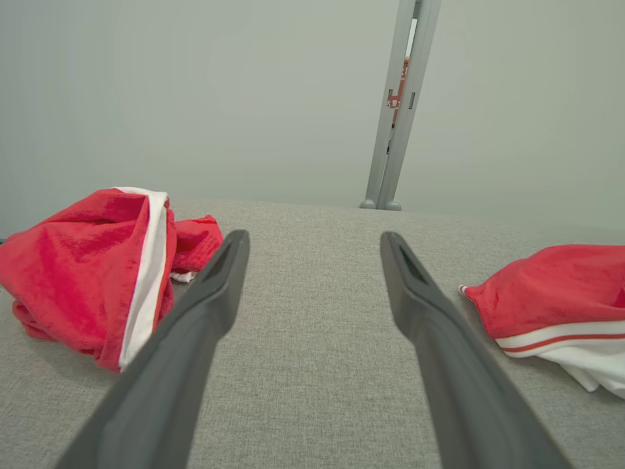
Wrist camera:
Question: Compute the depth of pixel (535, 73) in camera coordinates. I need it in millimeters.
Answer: ~653 millimetres

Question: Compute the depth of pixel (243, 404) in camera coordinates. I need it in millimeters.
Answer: ~206 millimetres

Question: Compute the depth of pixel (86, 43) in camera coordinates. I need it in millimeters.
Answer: ~585 millimetres

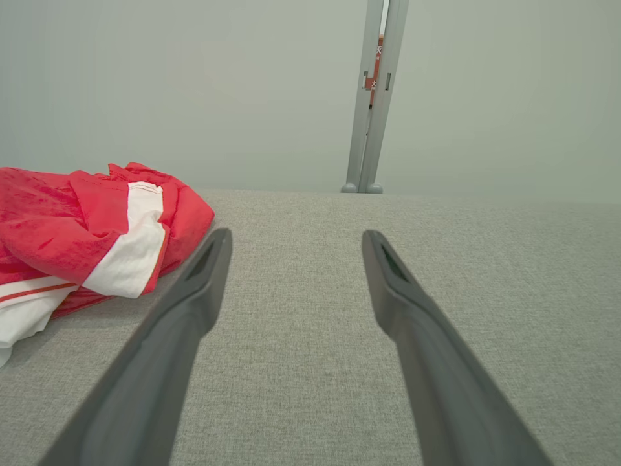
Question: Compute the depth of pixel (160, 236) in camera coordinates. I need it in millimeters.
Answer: ~268 millimetres

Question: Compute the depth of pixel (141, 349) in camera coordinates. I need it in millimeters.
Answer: ~62 millimetres

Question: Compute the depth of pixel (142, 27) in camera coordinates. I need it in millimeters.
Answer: ~574 millimetres

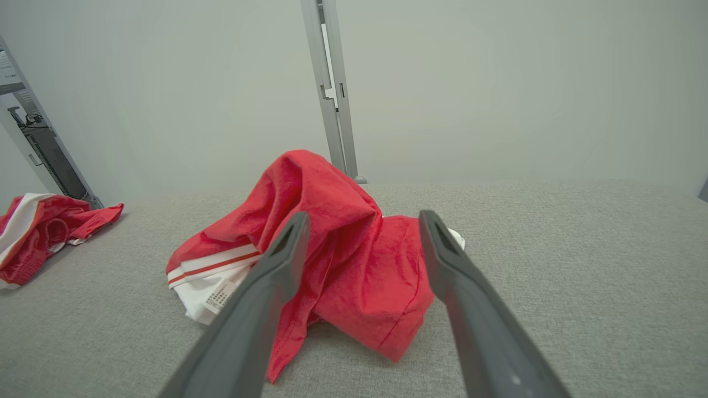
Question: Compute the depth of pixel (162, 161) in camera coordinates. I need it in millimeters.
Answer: ~907 millimetres

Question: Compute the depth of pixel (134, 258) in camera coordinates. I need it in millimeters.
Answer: ~350 millimetres

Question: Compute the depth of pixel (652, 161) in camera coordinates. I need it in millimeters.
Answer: ~635 millimetres

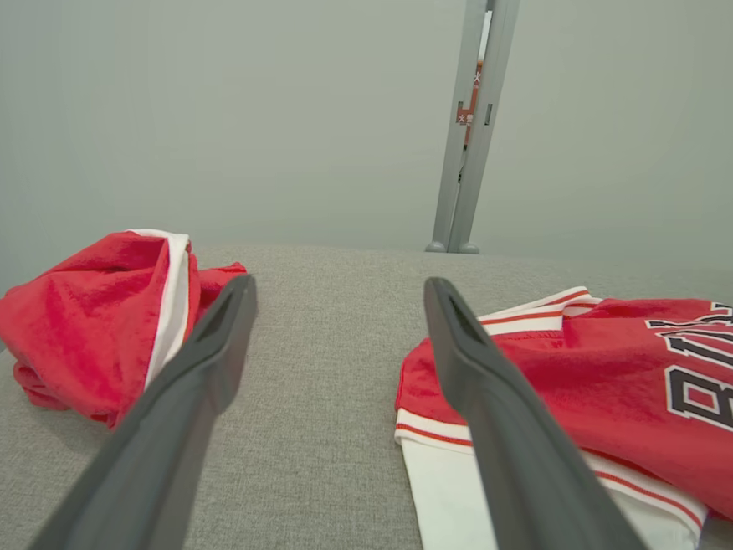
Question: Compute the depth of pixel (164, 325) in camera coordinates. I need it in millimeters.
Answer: ~223 millimetres

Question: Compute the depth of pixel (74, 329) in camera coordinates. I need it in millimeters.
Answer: ~231 millimetres

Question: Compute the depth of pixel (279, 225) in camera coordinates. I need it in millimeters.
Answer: ~775 millimetres

